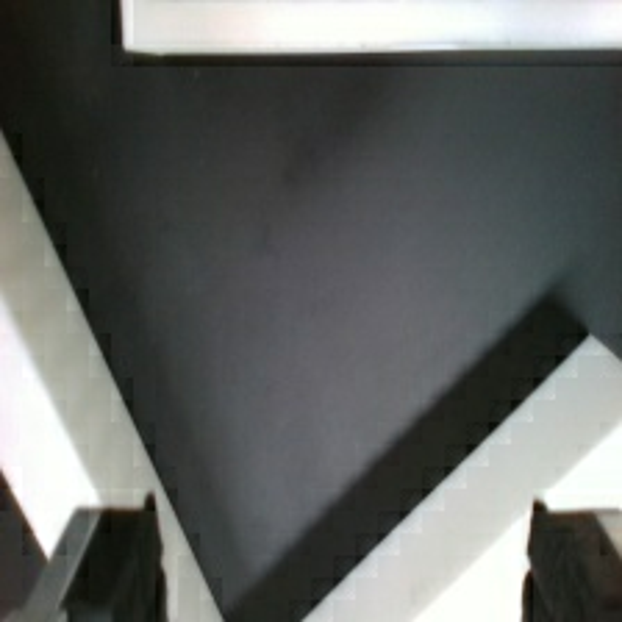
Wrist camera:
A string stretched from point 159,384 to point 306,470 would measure 2 inches.
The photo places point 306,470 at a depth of 6 inches.
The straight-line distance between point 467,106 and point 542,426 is 3 inches.
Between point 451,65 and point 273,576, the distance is 5 inches.
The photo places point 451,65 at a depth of 6 inches.
